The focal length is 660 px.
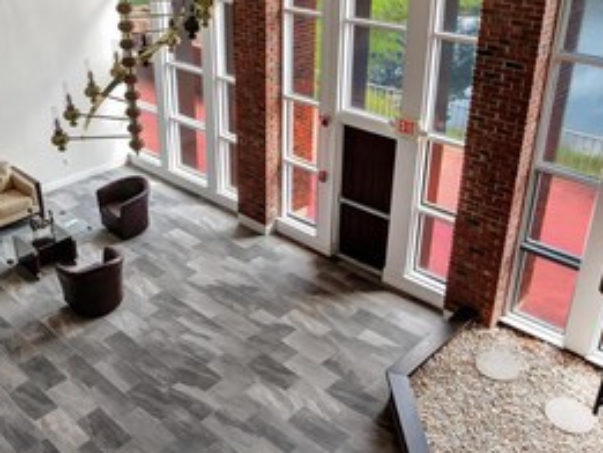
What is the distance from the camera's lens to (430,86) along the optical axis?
260 inches

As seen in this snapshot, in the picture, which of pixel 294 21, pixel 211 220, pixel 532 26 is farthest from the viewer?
pixel 211 220

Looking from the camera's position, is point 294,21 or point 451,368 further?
point 294,21

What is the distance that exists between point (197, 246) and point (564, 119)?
4.58 m

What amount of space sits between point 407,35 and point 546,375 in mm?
3414

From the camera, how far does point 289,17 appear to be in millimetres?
7607

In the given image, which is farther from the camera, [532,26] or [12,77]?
[12,77]

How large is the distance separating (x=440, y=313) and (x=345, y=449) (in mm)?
2179

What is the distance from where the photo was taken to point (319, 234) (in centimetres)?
821

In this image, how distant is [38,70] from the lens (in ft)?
29.1

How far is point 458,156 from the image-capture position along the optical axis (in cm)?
747

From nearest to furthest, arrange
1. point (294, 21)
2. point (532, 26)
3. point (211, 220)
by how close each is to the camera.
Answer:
point (532, 26), point (294, 21), point (211, 220)

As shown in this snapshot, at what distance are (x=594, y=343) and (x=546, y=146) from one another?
186 cm

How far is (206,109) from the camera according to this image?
9087 mm

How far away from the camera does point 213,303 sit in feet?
24.1

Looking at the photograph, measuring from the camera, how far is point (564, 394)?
6013mm

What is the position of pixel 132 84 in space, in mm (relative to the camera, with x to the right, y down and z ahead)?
(-1072, -902, 4090)

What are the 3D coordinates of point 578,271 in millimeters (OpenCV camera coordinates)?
(2463, 387, 6150)

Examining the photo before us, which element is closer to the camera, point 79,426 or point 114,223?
point 79,426

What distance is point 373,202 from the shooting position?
24.9ft

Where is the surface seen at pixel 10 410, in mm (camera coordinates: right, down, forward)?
(-2611, 1629, 5865)

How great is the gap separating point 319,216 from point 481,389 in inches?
114

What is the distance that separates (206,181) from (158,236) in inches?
54.6
